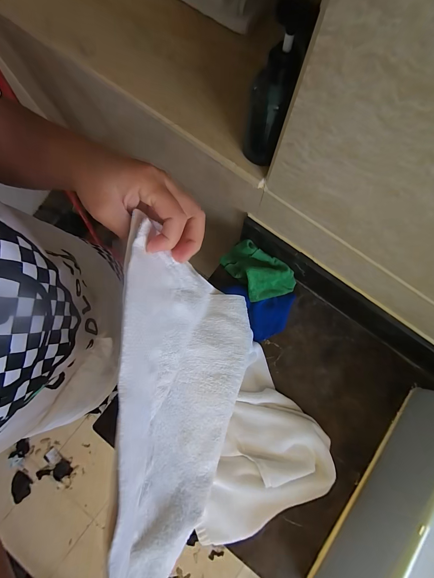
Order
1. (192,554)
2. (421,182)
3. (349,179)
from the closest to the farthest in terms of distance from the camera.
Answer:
(421,182), (349,179), (192,554)

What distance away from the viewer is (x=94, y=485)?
1060 millimetres

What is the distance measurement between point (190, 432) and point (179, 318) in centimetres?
20.5

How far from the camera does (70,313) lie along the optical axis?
247 mm

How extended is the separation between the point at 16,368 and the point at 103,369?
189 mm

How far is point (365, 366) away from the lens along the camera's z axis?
536 millimetres

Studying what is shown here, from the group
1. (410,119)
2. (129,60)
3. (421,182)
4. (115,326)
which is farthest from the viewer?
(129,60)

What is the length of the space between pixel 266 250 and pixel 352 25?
0.369m

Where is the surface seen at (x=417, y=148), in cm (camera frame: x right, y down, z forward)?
(17.4, -12.2, 21.9)

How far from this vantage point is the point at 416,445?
1.878ft

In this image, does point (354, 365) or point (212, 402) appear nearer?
point (212, 402)

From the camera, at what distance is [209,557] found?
101.7 centimetres

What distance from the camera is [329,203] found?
0.333m

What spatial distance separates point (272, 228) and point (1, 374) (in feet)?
1.409

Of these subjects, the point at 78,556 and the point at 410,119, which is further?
the point at 78,556

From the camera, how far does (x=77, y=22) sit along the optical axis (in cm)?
44.5

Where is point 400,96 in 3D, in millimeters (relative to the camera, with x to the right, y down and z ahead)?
(145, -152, 199)

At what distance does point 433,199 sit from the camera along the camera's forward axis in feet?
0.803

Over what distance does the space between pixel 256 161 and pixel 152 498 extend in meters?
0.453

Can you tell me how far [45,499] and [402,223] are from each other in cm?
151.9

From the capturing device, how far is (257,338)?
53.1 cm

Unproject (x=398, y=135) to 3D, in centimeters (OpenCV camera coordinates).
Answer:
(15.9, -13.5, 22.0)
